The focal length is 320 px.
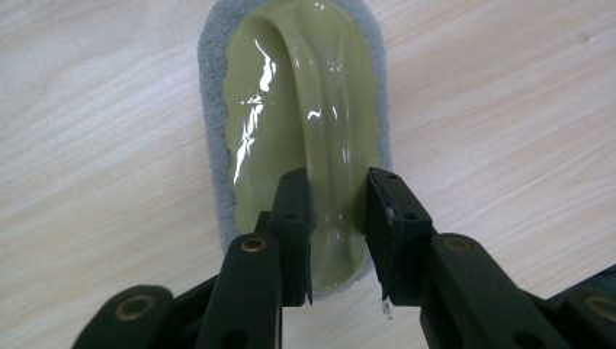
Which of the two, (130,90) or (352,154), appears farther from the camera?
(130,90)

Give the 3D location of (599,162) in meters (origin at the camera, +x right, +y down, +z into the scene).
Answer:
(0.178, -0.008, 0.191)

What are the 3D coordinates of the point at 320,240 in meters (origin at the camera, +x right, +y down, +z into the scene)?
(0.004, 0.022, 0.107)

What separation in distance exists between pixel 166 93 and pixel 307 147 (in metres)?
0.085

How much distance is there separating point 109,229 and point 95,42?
0.287ft

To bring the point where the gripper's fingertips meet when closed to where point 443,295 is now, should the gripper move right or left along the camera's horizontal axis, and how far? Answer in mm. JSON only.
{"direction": "right", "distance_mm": 18}

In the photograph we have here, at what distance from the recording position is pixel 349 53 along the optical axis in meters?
0.106

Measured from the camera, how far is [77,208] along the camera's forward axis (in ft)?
0.500

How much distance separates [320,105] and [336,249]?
49 mm

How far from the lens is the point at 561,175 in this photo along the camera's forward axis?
18.9 cm

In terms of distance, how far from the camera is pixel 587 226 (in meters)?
0.201

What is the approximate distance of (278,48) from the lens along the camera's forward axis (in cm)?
12.0

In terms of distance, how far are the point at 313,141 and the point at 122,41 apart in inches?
4.10

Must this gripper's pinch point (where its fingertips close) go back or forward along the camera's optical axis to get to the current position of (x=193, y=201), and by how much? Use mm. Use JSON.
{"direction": "forward", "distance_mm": 47}

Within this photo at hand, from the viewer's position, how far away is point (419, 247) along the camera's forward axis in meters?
0.078

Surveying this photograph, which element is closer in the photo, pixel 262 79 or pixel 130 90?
pixel 262 79

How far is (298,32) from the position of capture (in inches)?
3.92

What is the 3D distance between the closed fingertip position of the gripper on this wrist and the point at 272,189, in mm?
28

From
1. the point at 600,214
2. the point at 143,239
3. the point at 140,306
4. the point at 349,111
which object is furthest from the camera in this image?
the point at 600,214

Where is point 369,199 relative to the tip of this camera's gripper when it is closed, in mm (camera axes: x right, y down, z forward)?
(10, 1, -12)

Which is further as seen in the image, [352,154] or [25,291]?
[25,291]

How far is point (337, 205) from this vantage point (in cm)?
10.6

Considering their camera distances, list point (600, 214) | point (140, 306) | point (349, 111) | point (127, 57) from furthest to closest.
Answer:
point (600, 214) > point (127, 57) > point (349, 111) > point (140, 306)

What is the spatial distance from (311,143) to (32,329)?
0.597 ft

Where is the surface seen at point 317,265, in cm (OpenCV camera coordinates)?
(0.3, 3.2, 11.0)

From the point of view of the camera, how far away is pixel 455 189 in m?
0.181
